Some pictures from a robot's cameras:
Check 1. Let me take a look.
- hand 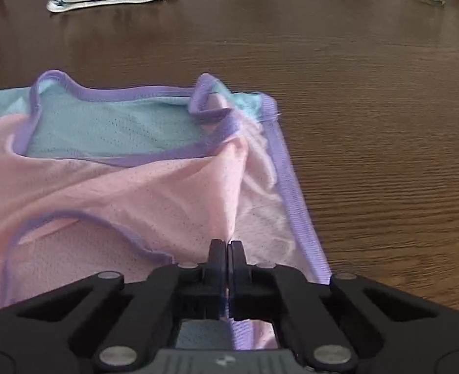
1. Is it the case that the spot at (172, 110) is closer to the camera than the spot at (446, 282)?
no
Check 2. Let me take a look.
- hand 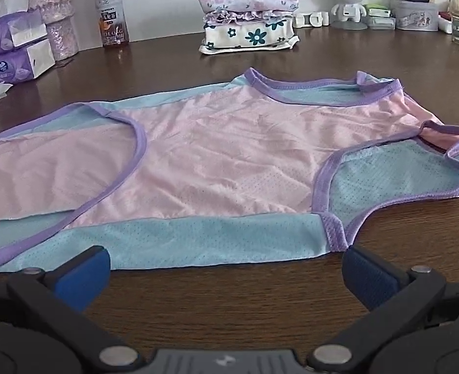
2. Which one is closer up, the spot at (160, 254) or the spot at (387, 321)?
the spot at (387, 321)
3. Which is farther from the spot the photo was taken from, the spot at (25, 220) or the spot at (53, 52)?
the spot at (53, 52)
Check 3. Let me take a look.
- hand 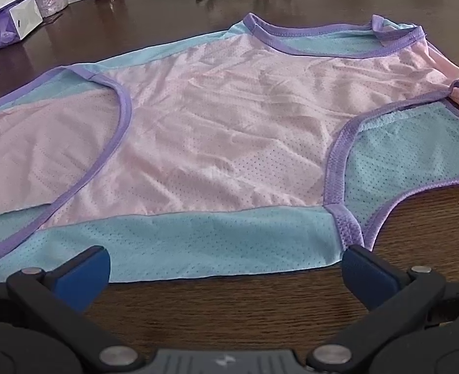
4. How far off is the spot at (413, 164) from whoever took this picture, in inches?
8.2 inches
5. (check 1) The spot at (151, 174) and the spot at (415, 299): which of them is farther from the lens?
the spot at (151, 174)
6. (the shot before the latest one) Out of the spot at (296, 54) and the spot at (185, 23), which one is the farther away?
the spot at (185, 23)
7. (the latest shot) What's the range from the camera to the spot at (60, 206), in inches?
9.0 inches
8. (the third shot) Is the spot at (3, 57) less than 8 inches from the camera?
no
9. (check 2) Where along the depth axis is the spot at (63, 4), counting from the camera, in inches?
27.3 inches
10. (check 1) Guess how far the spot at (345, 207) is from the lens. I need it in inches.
7.9 inches
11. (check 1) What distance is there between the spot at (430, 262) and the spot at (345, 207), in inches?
2.3 inches
